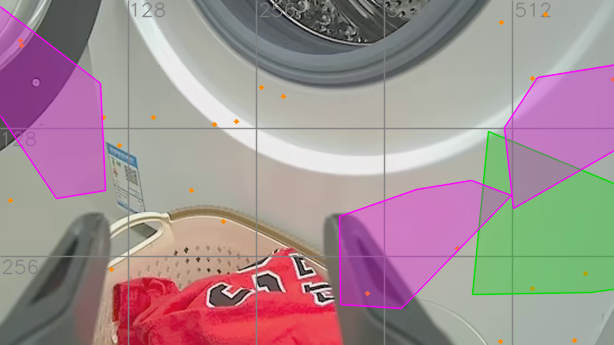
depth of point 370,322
8.5cm, roughly.

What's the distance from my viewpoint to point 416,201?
Approximately 48.3cm.

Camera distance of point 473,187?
Its depth is about 45.1cm.

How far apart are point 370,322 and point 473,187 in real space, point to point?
Around 38.3cm, point to point.

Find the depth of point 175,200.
I'd say 66.8cm.

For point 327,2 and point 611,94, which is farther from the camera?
I'd go with point 327,2.

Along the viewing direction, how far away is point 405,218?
I'd say 49.4cm.

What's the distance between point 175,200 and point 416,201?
Estimated: 31.2cm.

